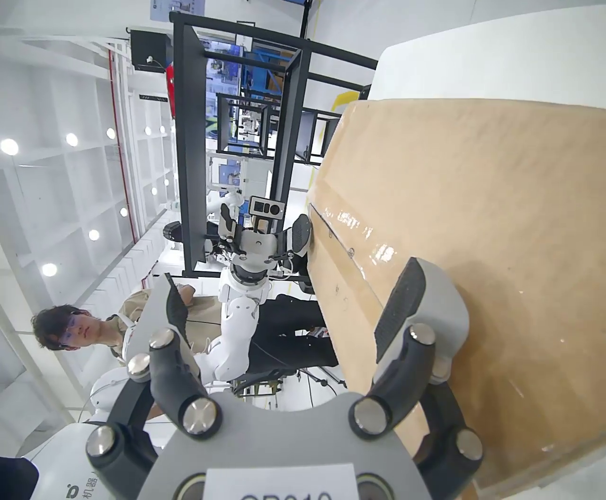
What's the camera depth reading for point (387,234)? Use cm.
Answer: 14.0
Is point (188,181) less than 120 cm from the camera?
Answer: Yes
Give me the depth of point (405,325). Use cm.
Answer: 7.4
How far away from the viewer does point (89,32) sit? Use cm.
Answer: 262.9
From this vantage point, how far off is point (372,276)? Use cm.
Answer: 17.0
